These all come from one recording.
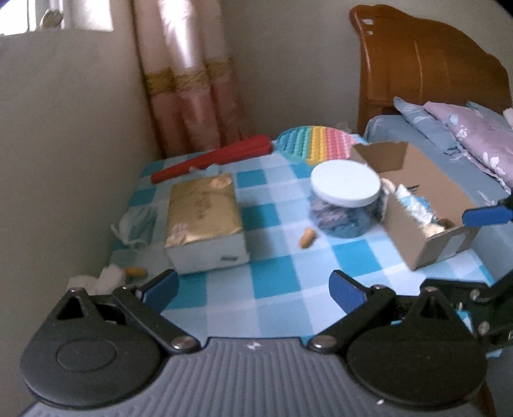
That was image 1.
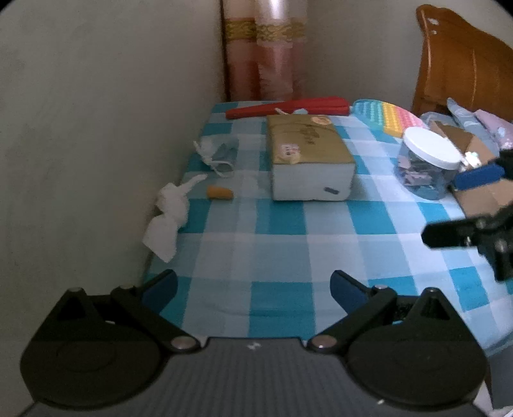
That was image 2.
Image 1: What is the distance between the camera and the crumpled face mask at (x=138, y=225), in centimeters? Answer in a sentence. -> Along the camera's viewing axis, the crumpled face mask at (x=138, y=225) is 32.5 centimetres out.
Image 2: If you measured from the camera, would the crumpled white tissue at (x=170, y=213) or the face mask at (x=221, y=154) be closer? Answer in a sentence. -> Checking the crumpled white tissue at (x=170, y=213) against the face mask at (x=221, y=154), the one with less depth is the crumpled white tissue.
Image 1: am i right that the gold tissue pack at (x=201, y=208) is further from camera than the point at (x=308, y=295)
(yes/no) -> yes
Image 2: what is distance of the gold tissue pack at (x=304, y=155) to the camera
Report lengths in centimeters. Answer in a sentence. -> The gold tissue pack at (x=304, y=155) sits 24.0 centimetres from the camera.
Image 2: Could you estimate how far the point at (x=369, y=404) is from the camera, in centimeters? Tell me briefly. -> The depth at the point at (x=369, y=404) is 3.3 centimetres.
